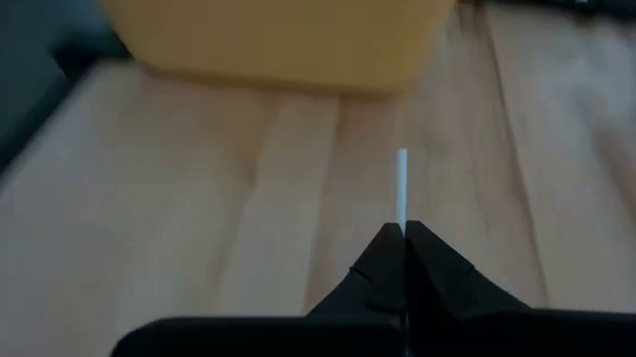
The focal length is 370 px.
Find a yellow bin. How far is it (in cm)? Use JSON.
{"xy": [324, 27], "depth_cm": 23.9}
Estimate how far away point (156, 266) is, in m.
0.203
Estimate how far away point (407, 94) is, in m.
0.306
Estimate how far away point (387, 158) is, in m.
0.264
